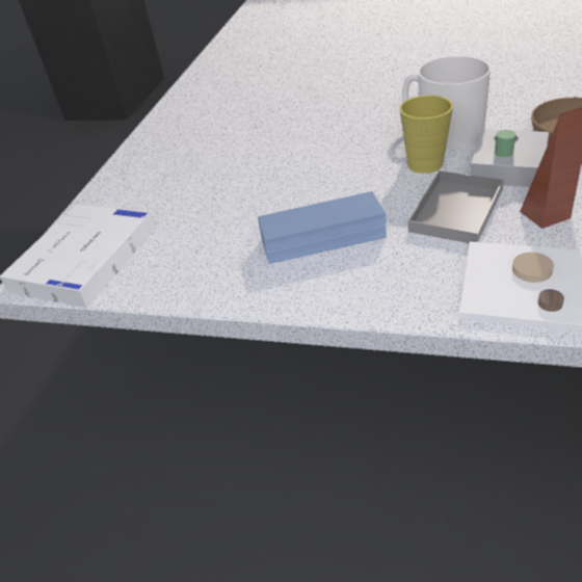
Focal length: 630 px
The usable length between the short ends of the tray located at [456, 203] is 12 centimeters.
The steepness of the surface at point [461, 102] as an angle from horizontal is 89°.
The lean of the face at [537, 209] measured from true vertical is 0°.
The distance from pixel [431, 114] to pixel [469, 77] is 11 centimeters.
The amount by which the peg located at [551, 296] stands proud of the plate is 1 centimeter.
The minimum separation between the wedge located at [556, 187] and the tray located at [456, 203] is 3 centimeters.
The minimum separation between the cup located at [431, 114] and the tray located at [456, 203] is 2 centimeters.
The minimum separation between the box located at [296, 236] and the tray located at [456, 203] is 3 centimeters.
